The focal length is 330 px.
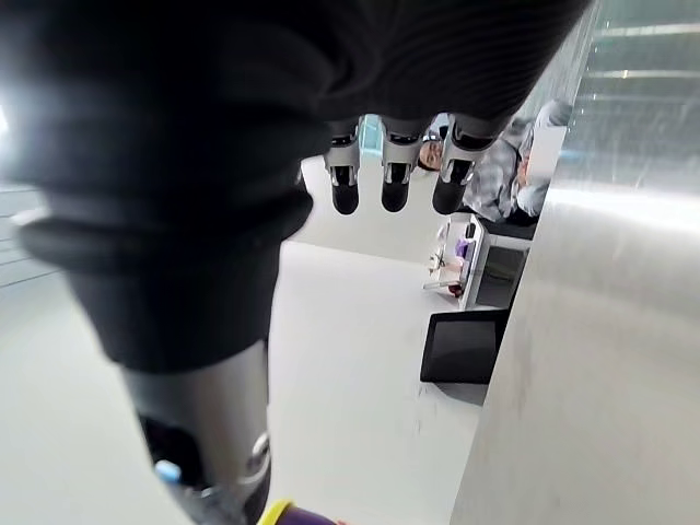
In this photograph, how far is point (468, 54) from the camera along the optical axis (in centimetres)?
6.9

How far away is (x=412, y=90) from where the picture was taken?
0.254 ft

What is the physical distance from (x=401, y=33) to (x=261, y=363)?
0.072 m

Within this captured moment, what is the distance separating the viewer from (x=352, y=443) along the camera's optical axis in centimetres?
79.9

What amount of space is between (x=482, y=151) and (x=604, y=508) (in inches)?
5.77

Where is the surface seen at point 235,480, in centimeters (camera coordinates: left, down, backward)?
(2.4, 4.8, -7.7)

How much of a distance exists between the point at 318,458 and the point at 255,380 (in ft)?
2.609

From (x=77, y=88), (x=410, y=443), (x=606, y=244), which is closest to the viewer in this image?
(x=77, y=88)

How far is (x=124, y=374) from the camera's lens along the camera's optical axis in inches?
2.54

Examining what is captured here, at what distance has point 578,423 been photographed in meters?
0.162

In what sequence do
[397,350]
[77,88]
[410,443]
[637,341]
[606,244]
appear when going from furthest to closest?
[397,350] → [410,443] → [606,244] → [637,341] → [77,88]

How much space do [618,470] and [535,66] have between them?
141mm

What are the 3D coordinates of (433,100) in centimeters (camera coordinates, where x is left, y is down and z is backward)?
(-2.2, -4.2, -8.1)

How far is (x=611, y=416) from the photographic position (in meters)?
0.134

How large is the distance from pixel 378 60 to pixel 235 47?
34mm

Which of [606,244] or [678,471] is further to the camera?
[606,244]

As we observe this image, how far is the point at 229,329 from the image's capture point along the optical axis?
6.2 cm

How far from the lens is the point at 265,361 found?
7.4 cm

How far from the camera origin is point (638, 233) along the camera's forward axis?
5.58 inches

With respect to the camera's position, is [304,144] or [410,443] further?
[410,443]

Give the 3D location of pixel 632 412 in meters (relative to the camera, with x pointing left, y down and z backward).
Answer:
(-0.107, 0.051, -0.121)

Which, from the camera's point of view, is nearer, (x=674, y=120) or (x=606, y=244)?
(x=674, y=120)

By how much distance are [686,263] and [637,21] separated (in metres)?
0.151
